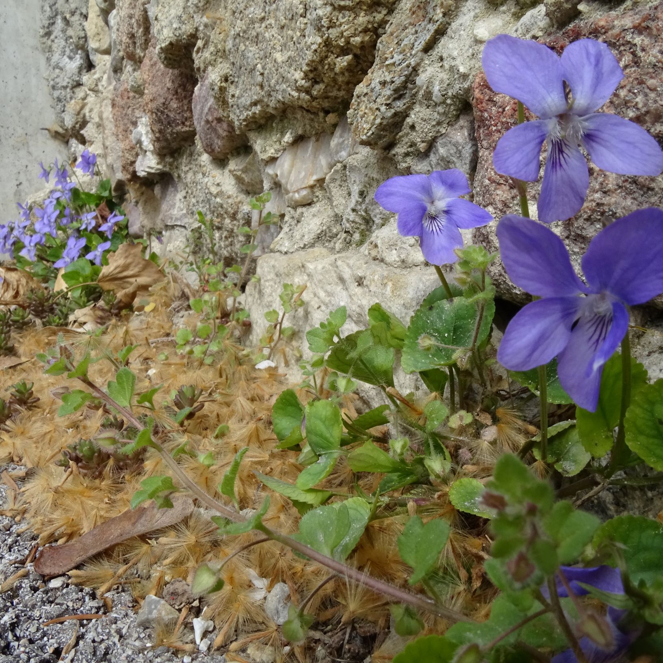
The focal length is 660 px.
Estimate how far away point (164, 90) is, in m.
0.32
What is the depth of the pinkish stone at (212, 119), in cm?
28.0
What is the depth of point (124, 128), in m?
0.39
